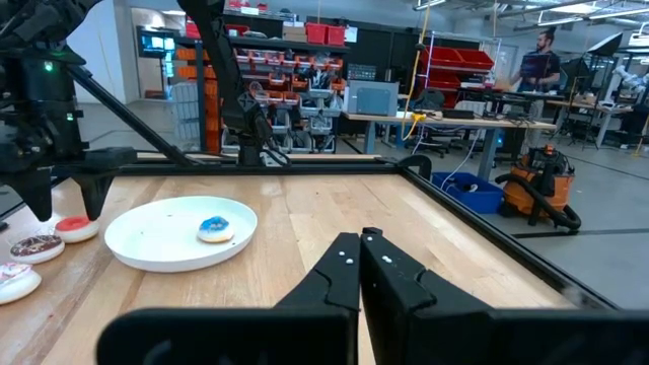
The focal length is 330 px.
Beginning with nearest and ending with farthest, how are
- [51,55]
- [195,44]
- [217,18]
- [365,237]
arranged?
[365,237] < [51,55] < [217,18] < [195,44]

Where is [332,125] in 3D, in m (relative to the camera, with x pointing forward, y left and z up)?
(2.456, -0.047, 0.431)

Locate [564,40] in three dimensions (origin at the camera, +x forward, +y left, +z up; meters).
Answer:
(4.526, -3.321, 1.990)

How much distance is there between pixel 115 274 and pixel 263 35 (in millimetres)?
2318

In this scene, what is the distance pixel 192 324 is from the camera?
1.39 inches

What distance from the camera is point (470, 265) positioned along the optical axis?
435mm

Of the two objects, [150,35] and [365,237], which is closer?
[365,237]

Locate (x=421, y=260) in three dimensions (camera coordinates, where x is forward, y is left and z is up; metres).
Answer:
(0.438, -0.128, -0.103)

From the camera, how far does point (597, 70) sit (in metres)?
4.05

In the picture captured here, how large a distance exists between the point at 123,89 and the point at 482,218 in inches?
191.13

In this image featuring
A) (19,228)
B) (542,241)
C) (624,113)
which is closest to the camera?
(19,228)

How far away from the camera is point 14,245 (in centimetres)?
38.4

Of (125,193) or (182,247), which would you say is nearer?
(182,247)

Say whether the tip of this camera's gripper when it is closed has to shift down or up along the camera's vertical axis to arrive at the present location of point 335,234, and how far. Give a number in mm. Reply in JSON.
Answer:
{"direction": "down", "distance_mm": 59}

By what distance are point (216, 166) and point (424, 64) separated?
2715 mm

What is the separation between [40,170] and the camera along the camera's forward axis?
39.2 cm

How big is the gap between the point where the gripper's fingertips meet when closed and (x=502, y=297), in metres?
0.35

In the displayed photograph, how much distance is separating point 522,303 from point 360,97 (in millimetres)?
2046

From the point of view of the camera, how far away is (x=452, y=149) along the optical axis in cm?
386.2

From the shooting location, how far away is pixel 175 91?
2701 mm

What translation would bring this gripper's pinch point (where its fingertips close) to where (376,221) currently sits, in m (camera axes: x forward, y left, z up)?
(0.438, -0.074, -0.046)

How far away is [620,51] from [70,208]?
5.92 metres

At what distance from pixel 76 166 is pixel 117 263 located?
0.407ft

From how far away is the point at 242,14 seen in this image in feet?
8.01

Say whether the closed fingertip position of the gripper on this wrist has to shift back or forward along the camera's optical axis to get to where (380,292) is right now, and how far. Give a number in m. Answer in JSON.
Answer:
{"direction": "back", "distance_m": 0.033}

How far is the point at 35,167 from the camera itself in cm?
37.8
